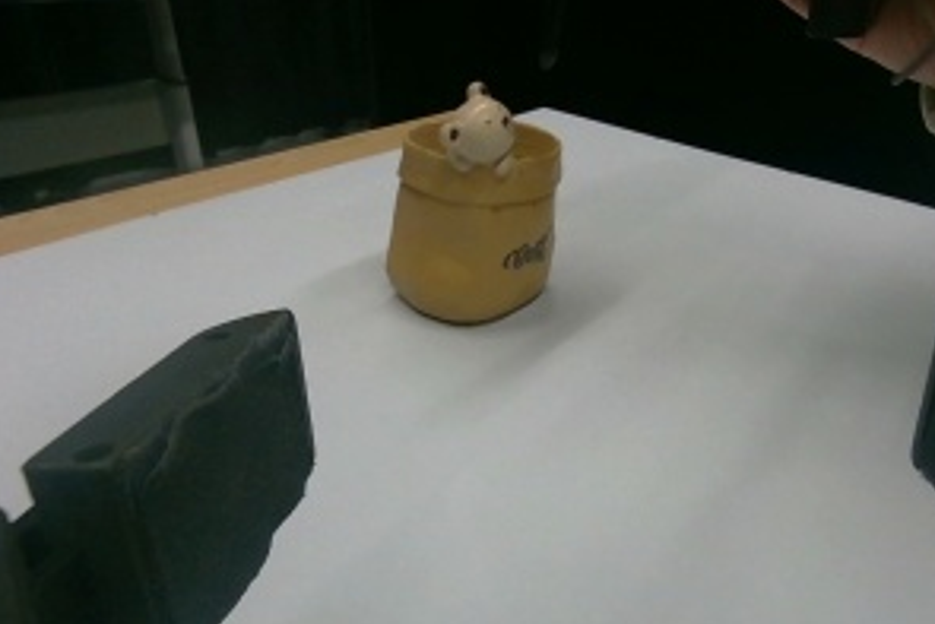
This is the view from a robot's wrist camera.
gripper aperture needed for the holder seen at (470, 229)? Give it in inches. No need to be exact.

3 inches

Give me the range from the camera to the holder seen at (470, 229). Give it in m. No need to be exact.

0.31 metres

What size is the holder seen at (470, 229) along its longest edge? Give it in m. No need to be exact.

0.10 metres

